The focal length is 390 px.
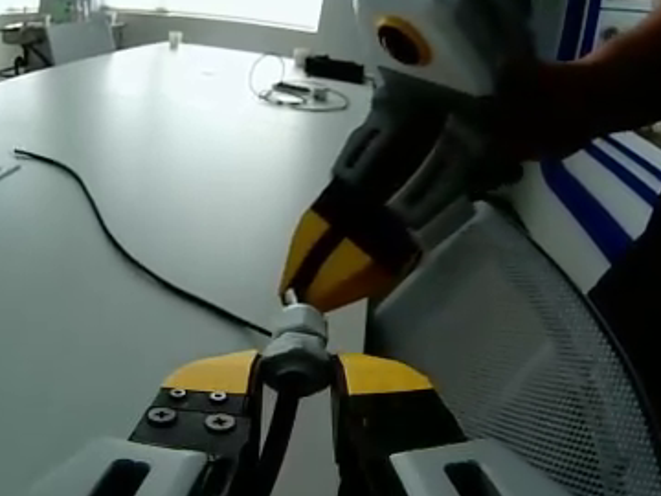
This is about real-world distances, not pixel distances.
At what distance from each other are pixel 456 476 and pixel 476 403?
0.21m

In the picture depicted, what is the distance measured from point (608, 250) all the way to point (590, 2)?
1.25 metres

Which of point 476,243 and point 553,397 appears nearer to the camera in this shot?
point 553,397

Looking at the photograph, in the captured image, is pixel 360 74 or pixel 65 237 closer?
pixel 65 237

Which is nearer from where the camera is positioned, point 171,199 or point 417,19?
point 417,19

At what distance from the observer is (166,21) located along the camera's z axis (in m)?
2.19

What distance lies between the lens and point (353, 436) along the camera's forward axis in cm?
7.9

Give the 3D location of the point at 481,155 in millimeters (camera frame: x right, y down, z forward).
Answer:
(69, -39, 162)

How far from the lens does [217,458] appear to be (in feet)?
0.23

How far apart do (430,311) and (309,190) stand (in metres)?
0.34

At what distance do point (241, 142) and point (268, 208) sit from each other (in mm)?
258

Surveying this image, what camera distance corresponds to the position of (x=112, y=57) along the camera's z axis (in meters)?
1.28

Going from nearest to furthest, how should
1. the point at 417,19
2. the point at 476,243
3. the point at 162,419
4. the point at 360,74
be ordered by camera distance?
1. the point at 162,419
2. the point at 417,19
3. the point at 476,243
4. the point at 360,74

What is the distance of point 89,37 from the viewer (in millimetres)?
1315

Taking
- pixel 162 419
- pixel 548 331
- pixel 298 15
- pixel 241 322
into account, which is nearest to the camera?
pixel 162 419

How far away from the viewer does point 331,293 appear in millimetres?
182

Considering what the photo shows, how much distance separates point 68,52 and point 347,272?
5.519 feet

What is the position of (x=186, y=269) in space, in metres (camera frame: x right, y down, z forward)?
(-0.155, 0.026, 0.403)

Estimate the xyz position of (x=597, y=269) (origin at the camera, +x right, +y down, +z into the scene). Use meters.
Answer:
(1.158, 0.144, 1.406)

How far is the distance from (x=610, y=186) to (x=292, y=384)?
178.0 centimetres

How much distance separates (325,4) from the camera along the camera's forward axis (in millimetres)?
2026

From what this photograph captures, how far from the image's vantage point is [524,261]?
0.871ft

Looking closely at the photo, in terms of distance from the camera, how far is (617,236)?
1293 mm
